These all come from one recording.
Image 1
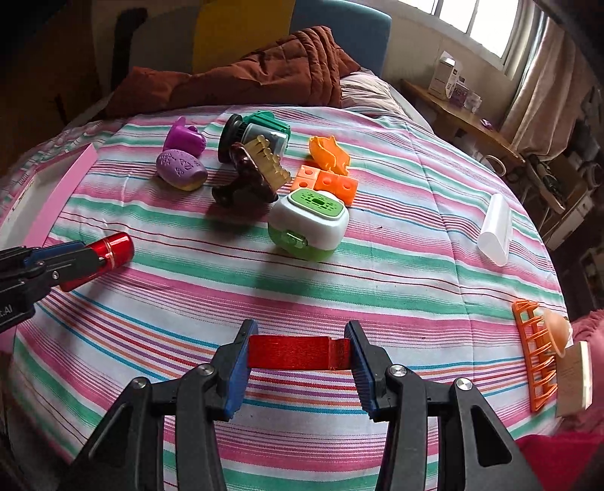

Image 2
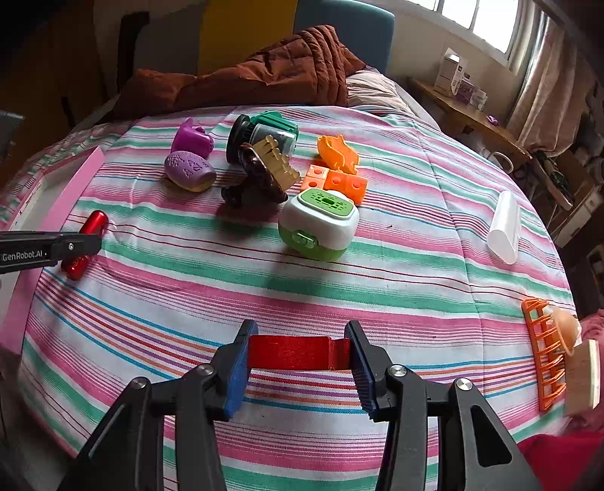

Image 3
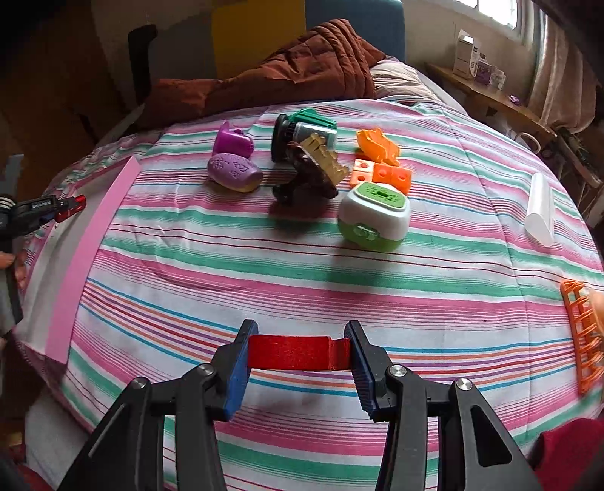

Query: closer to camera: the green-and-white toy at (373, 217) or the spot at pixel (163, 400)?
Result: The spot at pixel (163, 400)
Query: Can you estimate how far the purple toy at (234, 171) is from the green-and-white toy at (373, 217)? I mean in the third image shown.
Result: About 14.5 cm
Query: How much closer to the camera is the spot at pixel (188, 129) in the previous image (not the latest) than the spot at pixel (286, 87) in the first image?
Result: 11.4 cm
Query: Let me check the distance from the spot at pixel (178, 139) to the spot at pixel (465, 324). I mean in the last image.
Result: About 45.3 cm
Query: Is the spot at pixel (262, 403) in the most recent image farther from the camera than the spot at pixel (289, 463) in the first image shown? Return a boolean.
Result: True
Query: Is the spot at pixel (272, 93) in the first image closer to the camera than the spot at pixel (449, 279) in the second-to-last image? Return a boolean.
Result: False
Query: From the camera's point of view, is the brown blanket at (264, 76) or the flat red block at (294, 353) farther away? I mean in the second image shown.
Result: The brown blanket
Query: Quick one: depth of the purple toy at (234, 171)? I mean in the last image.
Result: About 20.9 cm
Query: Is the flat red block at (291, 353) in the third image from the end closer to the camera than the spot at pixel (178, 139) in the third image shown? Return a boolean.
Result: True
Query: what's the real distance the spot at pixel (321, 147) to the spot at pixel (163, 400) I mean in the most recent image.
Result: About 20.2 cm
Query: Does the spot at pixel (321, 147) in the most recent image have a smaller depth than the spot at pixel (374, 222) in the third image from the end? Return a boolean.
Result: True
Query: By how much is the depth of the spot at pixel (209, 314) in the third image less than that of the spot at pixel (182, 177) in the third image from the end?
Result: 3.2 cm
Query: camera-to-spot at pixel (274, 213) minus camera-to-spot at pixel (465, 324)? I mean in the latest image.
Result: About 7.0 cm
